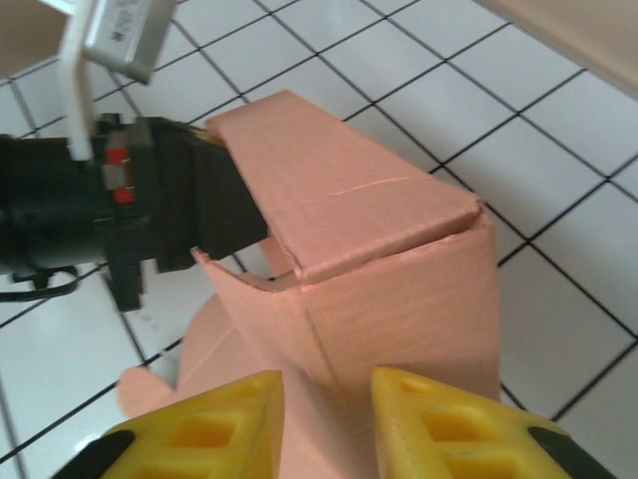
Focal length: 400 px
| the box at pixel 389,300 fingertip range | 0.03 m |
